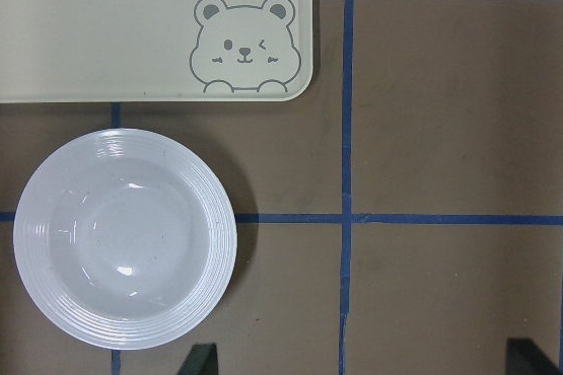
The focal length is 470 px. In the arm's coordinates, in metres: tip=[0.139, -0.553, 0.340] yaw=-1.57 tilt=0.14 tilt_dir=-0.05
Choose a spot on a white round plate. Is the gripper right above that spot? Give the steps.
White round plate: pixel (125, 239)
Going straight down, the gripper lands at: (334, 244)
Error right in the image: about -0.222 m
Error up in the image: about 0.011 m
Image right, in the arm's axes = (cos(yaw), sin(yaw)) = (cos(-1.57), sin(-1.57)) = (0.001, -1.000)
Image up, in the arm's axes = (-sin(yaw), cos(yaw)) = (1.000, 0.001)
Move = error right * image right + error up * image up = -0.222 * (0.001, -1.000) + 0.011 * (1.000, 0.001) = (0.011, 0.222) m
Target = tip + move = (0.139, -0.553) + (0.011, 0.222) = (0.150, -0.331) m
Distance to move = sqrt(0.011^2 + 0.222^2) = 0.222 m
Lined up (within 0.02 m)? 0.222 >= 0.02, so no
